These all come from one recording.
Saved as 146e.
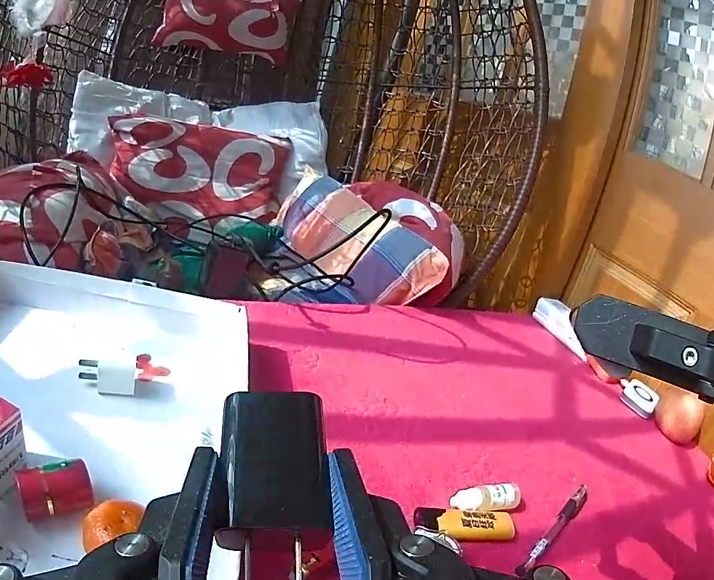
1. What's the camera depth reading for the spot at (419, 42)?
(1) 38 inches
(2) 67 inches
(1)
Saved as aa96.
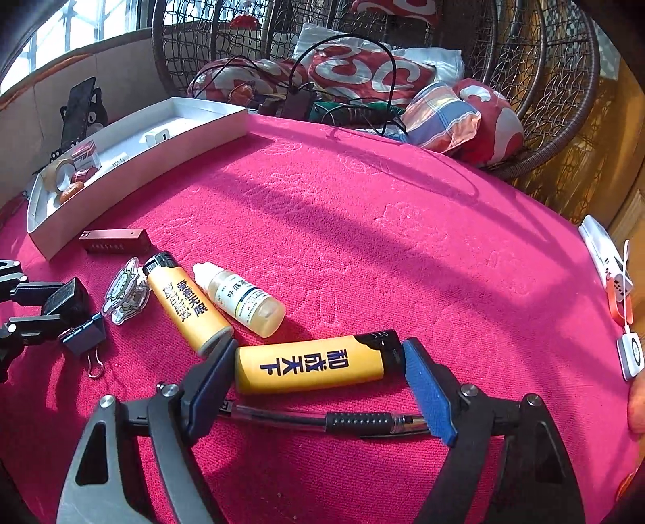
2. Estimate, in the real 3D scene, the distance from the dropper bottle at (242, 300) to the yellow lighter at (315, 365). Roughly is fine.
2 inches.
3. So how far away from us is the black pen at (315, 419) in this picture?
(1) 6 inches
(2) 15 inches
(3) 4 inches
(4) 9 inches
(3)
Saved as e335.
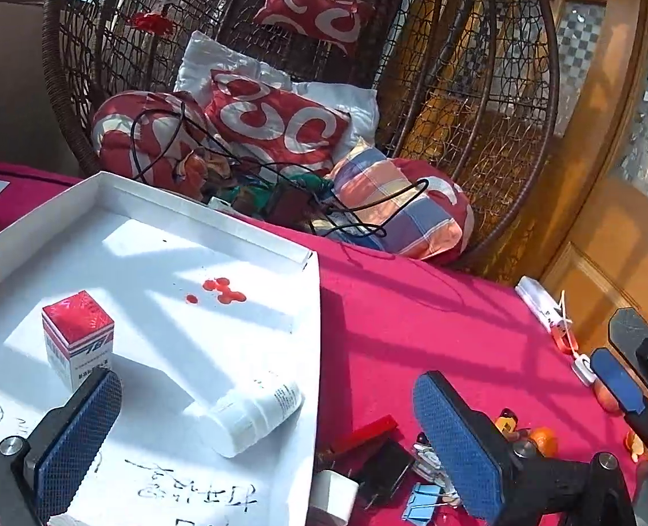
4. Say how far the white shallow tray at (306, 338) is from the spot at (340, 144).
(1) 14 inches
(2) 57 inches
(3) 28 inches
(3)
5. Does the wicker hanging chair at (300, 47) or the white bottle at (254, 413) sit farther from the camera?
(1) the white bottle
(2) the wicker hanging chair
(2)
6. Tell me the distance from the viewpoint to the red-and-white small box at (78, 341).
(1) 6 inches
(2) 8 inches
(1)
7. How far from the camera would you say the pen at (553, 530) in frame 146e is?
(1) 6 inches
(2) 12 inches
(2)
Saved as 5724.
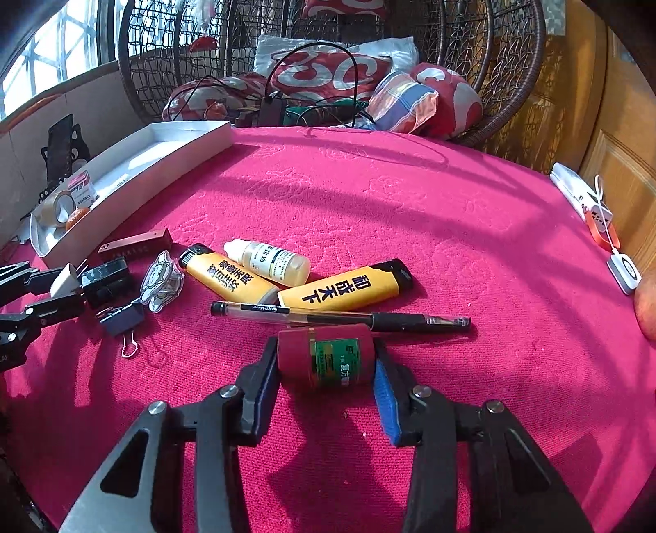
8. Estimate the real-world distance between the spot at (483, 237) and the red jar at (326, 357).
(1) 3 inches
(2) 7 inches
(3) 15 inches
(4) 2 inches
(2)
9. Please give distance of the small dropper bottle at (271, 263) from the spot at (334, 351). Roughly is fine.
3 inches.
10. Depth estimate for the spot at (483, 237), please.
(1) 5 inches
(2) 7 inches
(2)
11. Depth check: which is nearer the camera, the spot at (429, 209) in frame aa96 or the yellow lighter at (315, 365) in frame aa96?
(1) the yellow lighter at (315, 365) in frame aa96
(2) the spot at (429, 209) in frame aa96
(1)
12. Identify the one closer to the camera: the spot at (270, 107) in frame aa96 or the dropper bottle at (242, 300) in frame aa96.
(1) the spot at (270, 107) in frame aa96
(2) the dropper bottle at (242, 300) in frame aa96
(2)
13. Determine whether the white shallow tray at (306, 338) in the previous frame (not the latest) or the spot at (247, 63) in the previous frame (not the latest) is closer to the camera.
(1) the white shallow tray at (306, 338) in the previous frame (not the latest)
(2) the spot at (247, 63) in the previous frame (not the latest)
(1)
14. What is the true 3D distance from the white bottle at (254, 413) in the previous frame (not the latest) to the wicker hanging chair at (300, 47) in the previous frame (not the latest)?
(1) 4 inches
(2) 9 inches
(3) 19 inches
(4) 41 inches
(4)
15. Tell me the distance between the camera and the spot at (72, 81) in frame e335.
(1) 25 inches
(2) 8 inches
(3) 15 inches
(3)
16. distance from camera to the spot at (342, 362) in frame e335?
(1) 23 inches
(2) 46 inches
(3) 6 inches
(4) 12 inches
(4)
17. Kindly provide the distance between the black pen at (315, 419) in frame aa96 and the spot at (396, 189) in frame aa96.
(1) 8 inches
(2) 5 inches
(1)
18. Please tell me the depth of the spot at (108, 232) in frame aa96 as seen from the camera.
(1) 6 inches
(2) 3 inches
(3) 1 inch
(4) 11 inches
(1)
